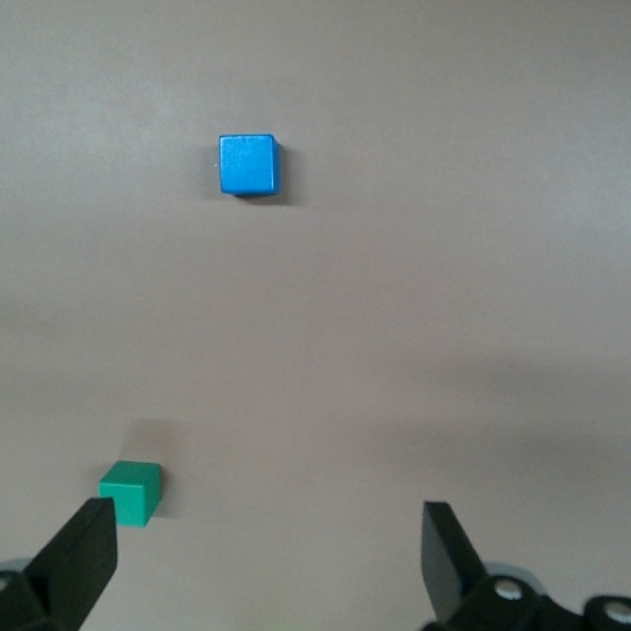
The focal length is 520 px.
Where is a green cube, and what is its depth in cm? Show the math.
Pixel: (129, 491)
Opposite edges: (130, 462), (130, 526)
Span in the image = 526 - 462 = 64 px
Real span ≈ 6.8 cm
Depth = focal length * real span / span in the image = 520 * 6.8 / 64 = 55.2 cm
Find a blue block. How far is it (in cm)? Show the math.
Pixel: (248, 166)
Opposite edges: (250, 135), (250, 198)
Span in the image = 198 - 135 = 63 px
Real span ≈ 5.5 cm
Depth = focal length * real span / span in the image = 520 * 5.5 / 63 = 45.4 cm
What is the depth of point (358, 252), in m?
0.525
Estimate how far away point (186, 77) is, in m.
0.497
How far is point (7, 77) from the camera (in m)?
0.503
